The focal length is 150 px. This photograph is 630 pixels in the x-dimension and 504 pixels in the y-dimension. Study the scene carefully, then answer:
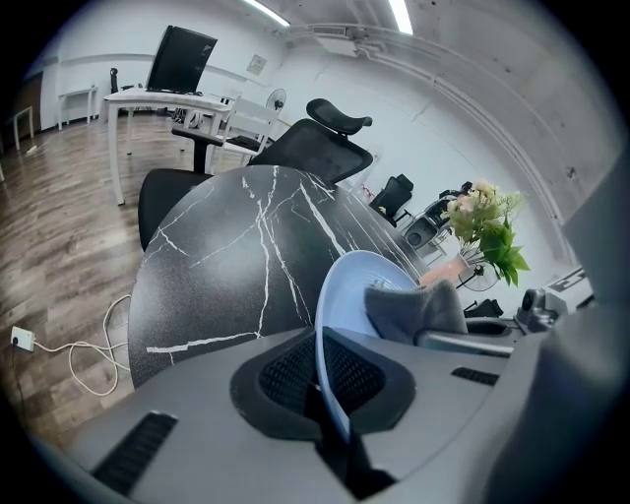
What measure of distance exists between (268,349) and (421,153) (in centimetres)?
314.8

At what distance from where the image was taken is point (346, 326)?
0.138 m

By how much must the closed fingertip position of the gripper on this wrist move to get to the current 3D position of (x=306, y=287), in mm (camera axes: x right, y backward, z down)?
(-15, -38, -18)

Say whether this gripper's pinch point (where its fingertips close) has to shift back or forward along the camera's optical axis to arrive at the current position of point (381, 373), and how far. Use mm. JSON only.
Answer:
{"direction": "back", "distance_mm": 59}

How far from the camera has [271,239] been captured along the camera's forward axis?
6.48 inches

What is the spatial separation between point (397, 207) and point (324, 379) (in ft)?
8.761

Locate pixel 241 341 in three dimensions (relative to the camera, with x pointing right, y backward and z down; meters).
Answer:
(-0.049, -0.087, 0.060)

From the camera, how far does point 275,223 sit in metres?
0.187

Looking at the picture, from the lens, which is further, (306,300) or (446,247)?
(446,247)

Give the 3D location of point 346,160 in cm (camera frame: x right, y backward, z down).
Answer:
(14.4, -60.0, -41.9)

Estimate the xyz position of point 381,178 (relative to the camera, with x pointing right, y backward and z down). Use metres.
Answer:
(1.222, -2.396, -1.361)

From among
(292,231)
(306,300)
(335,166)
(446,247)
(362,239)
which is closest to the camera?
(306,300)

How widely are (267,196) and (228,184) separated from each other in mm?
61

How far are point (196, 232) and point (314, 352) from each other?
14.6 centimetres

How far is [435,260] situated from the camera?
211.2 centimetres

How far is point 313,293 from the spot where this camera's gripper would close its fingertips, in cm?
4.1

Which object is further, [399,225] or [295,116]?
[295,116]

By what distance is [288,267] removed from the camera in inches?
6.01

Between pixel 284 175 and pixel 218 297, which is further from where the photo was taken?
pixel 284 175

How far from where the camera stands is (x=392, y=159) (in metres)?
2.206

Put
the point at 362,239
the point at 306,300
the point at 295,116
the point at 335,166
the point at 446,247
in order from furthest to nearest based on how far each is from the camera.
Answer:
1. the point at 295,116
2. the point at 446,247
3. the point at 335,166
4. the point at 362,239
5. the point at 306,300

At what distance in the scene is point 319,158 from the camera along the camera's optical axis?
62.6cm

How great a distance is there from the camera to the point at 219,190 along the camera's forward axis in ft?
0.555

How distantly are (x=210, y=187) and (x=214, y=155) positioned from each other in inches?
62.93

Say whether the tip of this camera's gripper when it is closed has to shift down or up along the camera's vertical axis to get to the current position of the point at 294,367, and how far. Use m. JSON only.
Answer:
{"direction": "down", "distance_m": 0.019}

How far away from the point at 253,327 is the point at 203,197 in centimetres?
15.7

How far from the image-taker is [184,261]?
9.6 cm
